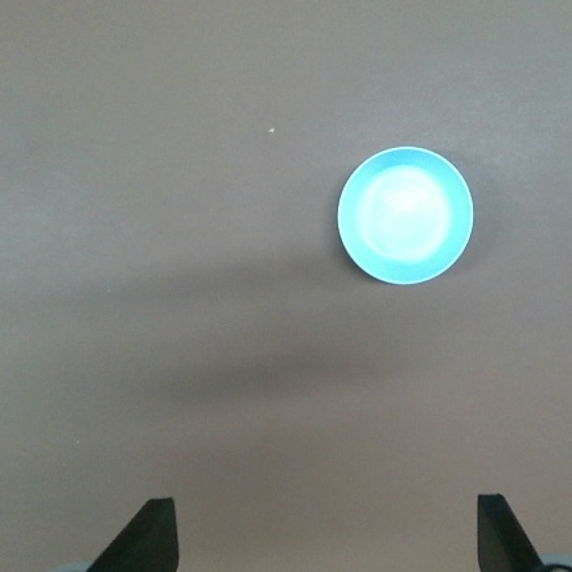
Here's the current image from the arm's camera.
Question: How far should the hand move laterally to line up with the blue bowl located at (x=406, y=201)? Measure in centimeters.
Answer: Close to 5.7 centimeters to the right.

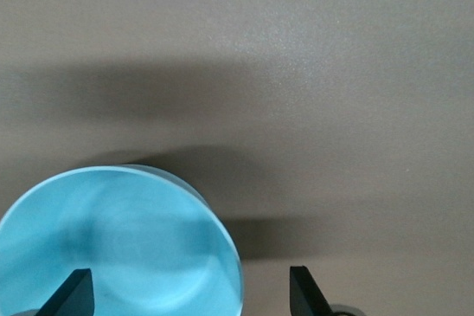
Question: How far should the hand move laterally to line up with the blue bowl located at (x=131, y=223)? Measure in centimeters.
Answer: Close to 3.7 centimeters to the left.

